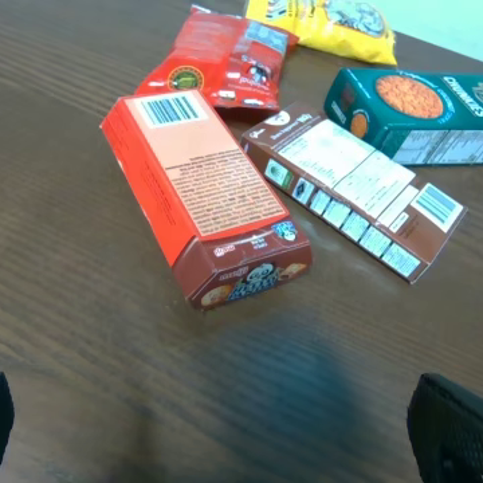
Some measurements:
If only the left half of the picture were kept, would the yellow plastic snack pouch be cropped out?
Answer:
yes
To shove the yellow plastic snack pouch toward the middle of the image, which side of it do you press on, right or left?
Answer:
right
